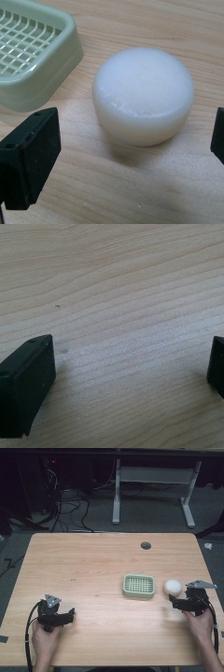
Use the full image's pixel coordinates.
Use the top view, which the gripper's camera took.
[INFO] required jaw opening for the round white soap bar near (143, 93) (cm): 6
[INFO] the round white soap bar near (143, 93) camera depth (cm): 12
